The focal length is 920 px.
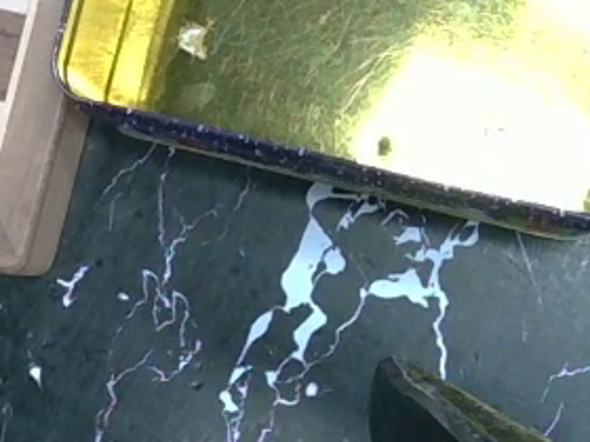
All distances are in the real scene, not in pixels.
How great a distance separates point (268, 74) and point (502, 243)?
0.094m

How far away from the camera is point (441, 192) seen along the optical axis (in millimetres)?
265

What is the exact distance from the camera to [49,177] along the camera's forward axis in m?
0.299

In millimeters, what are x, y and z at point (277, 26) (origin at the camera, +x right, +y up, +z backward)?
(-7, 65, -313)

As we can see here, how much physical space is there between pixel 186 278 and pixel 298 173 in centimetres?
5.5

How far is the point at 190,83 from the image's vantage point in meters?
0.314

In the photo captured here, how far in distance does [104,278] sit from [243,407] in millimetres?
66

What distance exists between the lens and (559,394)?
0.981ft

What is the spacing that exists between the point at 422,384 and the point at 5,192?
205 mm

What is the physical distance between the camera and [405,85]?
307 millimetres

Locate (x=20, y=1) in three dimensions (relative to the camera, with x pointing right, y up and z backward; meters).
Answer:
(-0.093, 0.074, -0.302)

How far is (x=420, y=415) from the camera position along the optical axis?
0.409 feet

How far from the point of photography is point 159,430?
0.311m

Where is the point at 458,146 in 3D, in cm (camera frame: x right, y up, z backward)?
(5.0, 2.3, -30.3)

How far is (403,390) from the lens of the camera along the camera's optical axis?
0.434ft

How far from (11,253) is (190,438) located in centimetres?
8.8

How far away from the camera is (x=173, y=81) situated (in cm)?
31.4

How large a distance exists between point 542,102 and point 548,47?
0.017 metres
